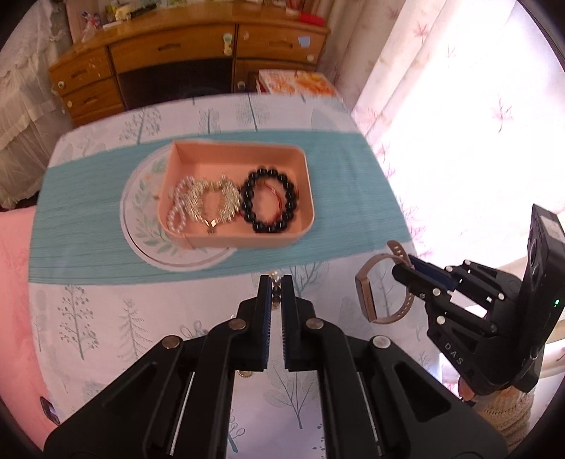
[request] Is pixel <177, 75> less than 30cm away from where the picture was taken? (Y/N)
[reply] N
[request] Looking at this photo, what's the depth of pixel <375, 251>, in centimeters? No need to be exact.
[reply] 29cm
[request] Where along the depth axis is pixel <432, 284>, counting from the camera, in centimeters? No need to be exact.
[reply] 14cm
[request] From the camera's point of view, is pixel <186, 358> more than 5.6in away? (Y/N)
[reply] N
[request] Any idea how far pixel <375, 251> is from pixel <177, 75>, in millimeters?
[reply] 895mm
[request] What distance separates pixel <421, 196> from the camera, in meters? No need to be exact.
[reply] 0.42m
